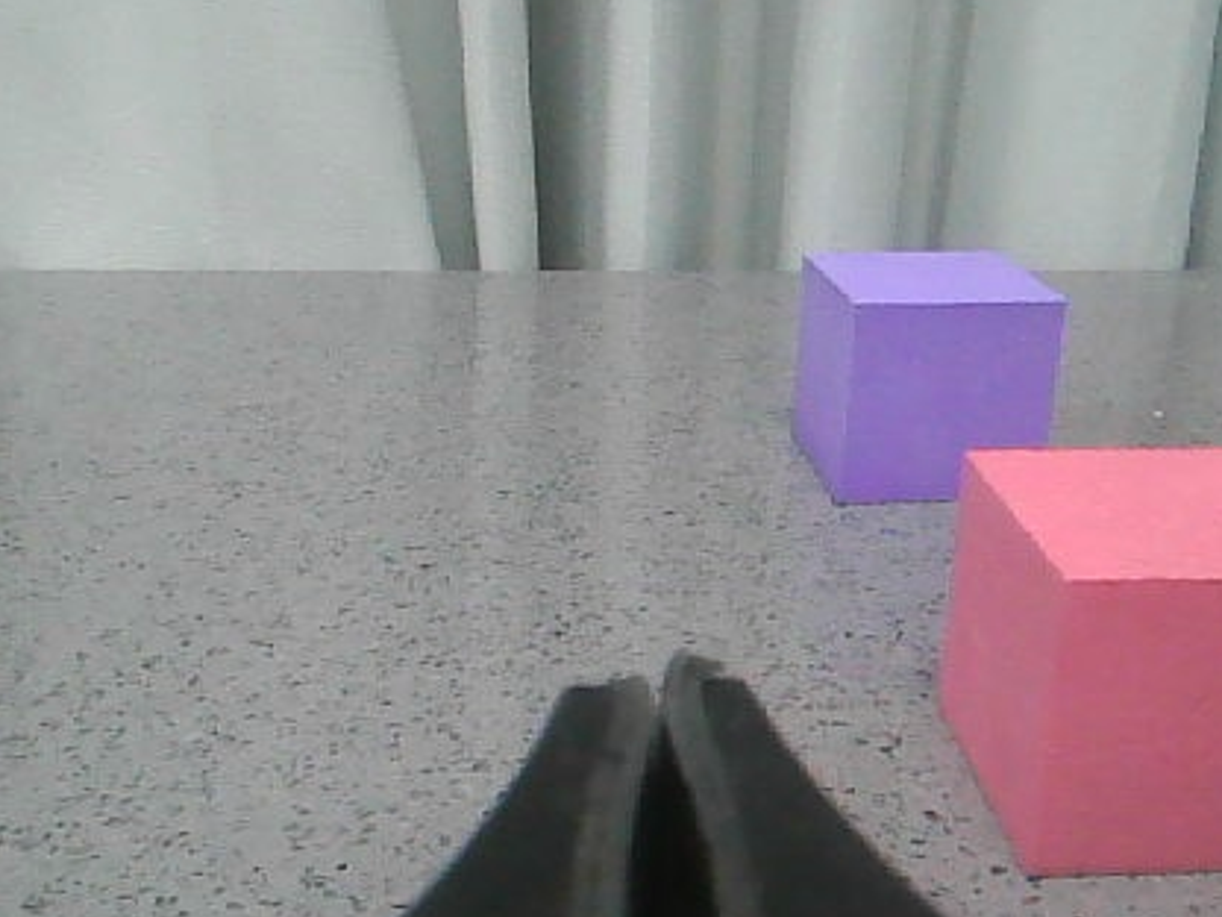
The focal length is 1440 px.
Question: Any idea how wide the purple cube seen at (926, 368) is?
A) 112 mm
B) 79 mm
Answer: B

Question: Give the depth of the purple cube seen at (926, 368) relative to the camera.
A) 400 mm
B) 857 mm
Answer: A

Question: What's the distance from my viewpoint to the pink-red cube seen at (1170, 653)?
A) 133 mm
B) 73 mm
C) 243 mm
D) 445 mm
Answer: C

